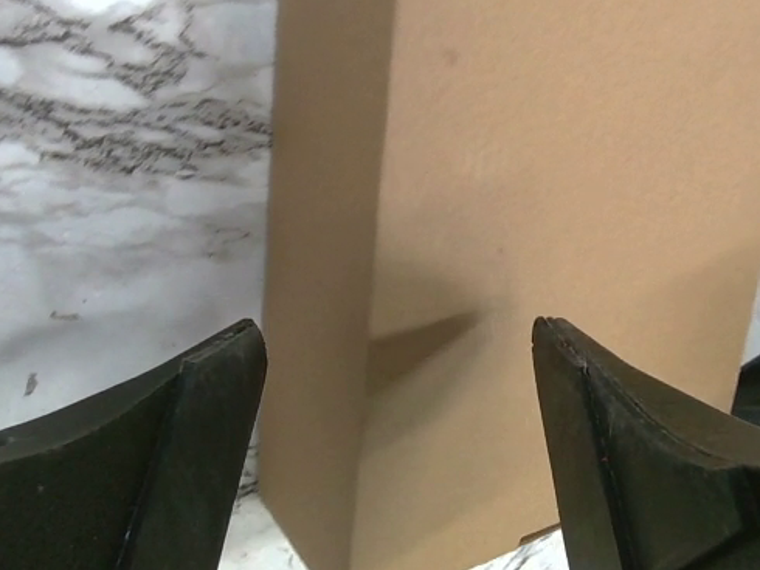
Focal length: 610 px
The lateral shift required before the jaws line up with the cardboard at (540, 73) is 36mm to the right.
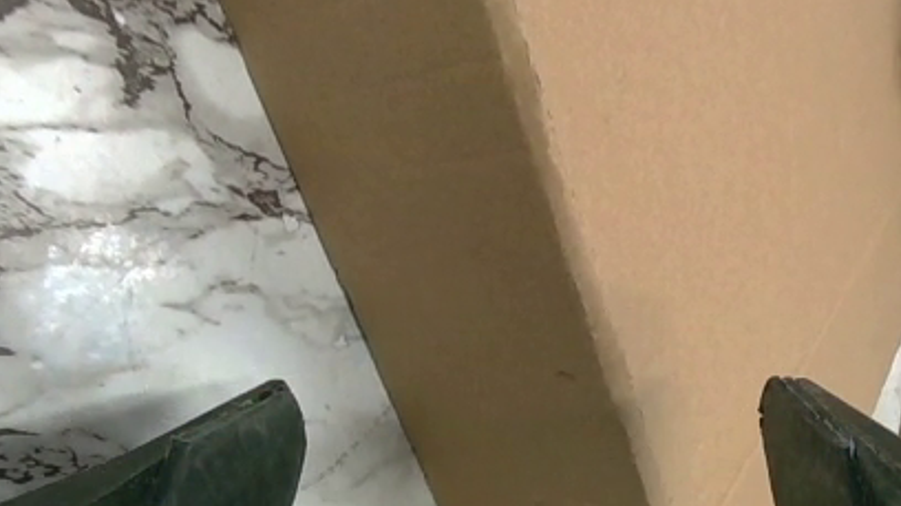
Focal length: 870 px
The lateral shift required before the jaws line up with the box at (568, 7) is 7mm to the right.
